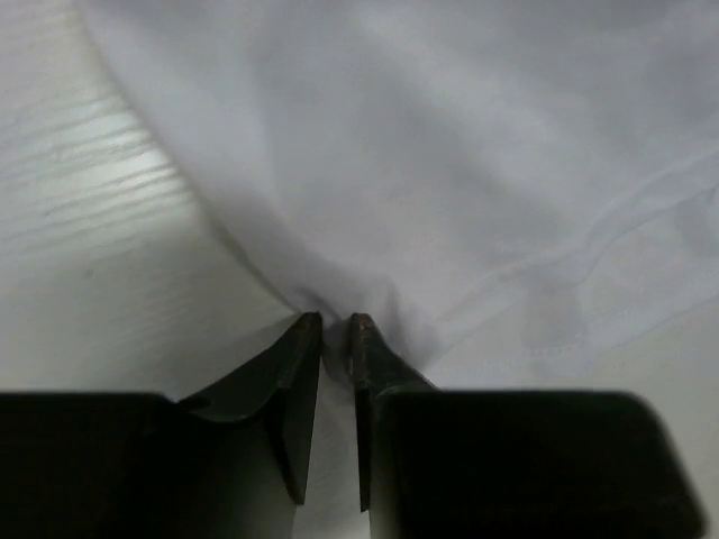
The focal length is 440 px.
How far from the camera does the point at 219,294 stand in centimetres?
14.2

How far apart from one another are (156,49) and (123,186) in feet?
0.132

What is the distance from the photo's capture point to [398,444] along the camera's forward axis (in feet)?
0.110

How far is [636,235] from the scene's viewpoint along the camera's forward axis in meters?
0.195

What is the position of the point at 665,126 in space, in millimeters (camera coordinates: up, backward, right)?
(65, -191, 138)

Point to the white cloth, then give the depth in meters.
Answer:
[449,170], 0.160 meters

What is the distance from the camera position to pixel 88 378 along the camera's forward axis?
0.436ft

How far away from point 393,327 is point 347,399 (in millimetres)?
31

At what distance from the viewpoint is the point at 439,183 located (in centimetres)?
16.0

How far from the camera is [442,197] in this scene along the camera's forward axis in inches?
6.36

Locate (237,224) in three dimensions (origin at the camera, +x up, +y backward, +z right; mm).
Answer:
(16, -139, -36)

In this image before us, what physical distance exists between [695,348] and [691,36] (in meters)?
0.145

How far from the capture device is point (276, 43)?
0.447 feet

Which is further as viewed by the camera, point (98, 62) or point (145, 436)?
point (98, 62)

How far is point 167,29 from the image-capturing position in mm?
125

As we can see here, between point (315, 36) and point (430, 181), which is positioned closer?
point (315, 36)

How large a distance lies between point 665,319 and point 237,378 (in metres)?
0.211
